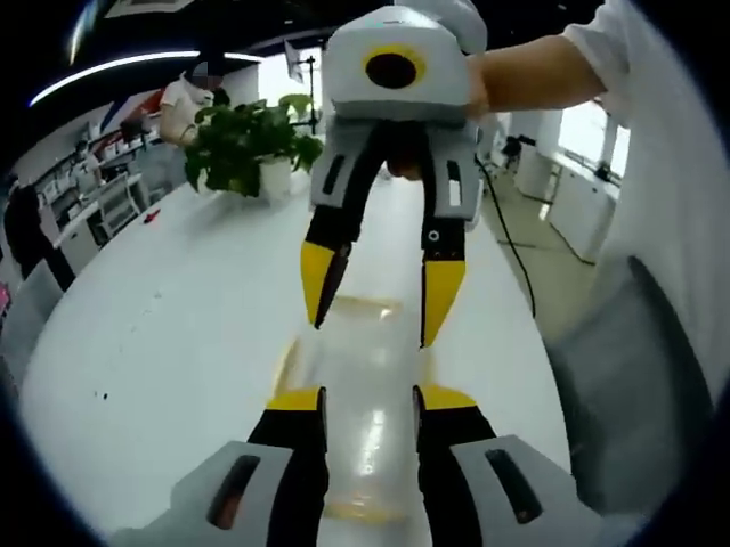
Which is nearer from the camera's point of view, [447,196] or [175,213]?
[447,196]

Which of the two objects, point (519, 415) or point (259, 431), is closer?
point (259, 431)

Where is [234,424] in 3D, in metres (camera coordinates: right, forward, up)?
(-0.136, 0.178, -0.148)

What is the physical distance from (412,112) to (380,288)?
0.816 ft

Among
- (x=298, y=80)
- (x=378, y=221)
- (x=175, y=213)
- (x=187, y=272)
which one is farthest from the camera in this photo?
(x=298, y=80)

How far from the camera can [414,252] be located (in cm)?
40.4

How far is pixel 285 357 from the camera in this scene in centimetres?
24.1

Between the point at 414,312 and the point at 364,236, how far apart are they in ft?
0.629

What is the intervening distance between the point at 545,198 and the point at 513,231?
165.4 cm

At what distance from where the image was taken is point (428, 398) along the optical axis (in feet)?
0.293

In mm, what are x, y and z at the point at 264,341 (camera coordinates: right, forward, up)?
(-127, 260, -78)

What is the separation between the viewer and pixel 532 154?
2.681m

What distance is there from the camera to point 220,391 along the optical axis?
20.3cm

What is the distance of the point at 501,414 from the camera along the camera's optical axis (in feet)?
0.633

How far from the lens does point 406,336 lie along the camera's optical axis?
10.78 inches

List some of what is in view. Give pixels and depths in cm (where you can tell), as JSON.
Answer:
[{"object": "potted plant", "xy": [234, 143], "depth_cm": 39.2}, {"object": "white table", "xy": [160, 331]}, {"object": "yellow latch", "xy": [356, 305], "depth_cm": 31.0}, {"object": "clear plastic container", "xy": [365, 365]}]

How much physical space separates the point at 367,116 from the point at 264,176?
1.470ft

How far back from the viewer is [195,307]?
0.291 m
